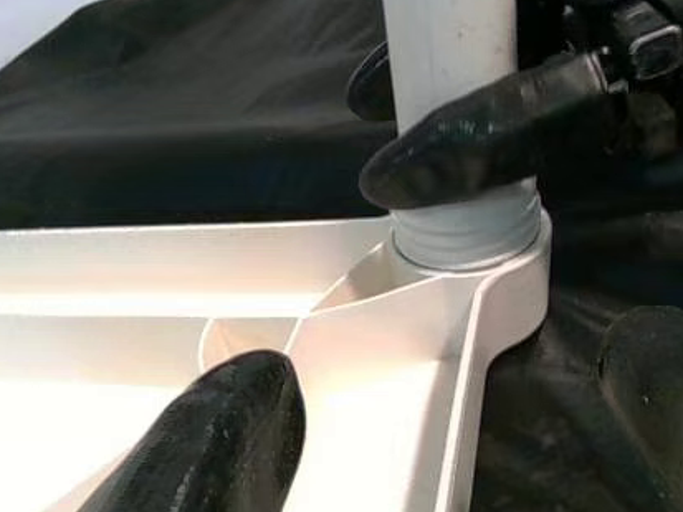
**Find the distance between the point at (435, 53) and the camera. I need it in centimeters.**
From the viewpoint of this photo, the point at (435, 53) is 18.8cm away.

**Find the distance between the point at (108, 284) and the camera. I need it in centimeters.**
From the viewpoint of this photo, the point at (108, 284) is 29.7cm away.

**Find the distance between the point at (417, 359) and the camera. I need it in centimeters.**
From the viewpoint of this photo, the point at (417, 359) is 22.0cm away.

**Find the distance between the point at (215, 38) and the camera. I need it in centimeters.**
From the viewpoint of this photo, the point at (215, 38) is 48.4cm away.

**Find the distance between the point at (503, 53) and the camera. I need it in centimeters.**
From the viewpoint of this photo, the point at (503, 53) is 19.0cm away.

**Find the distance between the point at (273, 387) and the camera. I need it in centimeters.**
From the viewpoint of this photo, the point at (273, 387) is 9.1cm away.

